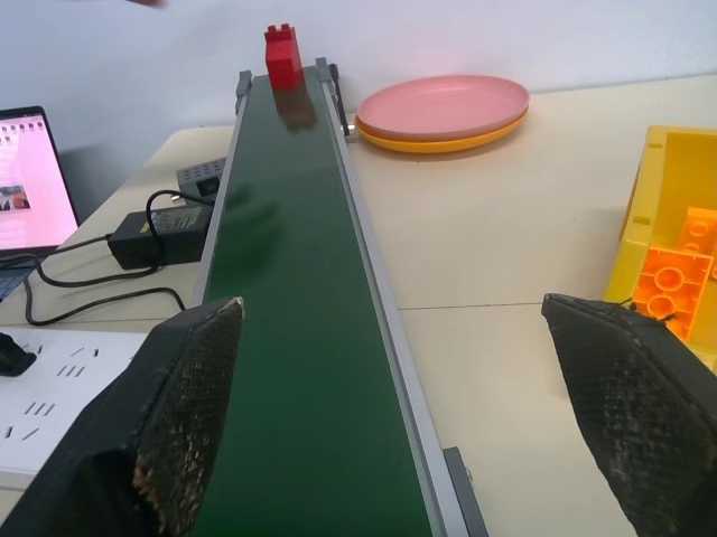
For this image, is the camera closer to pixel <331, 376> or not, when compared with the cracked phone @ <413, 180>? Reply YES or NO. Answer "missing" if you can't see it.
missing

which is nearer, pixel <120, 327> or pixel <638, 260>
Pixel <638, 260> is nearer the lens.

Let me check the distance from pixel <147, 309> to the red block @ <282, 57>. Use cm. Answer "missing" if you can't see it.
About 33.2 centimetres apart.

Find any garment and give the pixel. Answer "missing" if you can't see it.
missing

